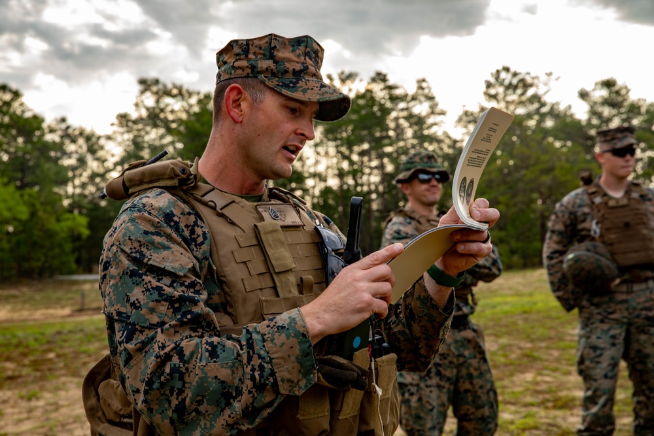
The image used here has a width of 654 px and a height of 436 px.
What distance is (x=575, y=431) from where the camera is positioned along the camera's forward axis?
204 inches

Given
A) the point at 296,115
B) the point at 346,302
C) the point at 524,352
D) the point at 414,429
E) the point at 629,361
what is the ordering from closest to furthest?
the point at 346,302 < the point at 296,115 < the point at 414,429 < the point at 629,361 < the point at 524,352

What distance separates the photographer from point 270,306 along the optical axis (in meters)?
1.79

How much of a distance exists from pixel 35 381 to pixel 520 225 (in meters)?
33.4

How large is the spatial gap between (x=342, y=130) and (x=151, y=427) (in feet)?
116

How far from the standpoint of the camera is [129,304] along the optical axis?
1.55 m

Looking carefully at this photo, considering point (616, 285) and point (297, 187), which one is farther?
point (297, 187)

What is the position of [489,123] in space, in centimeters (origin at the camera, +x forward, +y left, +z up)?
(161, -49, 28)

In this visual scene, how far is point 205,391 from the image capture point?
1494 mm

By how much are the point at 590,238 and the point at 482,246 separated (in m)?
4.07

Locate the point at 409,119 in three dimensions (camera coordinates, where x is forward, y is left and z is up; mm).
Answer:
(36844, -5609, 6704)

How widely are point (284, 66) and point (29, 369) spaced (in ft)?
29.7

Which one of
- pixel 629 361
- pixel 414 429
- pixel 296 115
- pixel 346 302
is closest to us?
pixel 346 302

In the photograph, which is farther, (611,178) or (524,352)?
(524,352)

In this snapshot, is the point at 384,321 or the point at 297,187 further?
the point at 297,187

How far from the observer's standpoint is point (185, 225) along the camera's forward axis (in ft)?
5.78

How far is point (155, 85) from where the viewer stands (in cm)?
4031

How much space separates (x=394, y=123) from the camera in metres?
36.8

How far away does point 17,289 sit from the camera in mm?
32031

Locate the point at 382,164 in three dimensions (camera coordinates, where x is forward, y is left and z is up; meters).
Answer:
(37.09, -3.85, 3.69)

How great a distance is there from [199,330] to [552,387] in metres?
6.29

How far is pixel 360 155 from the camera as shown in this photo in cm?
3725

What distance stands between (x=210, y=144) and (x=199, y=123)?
996 inches
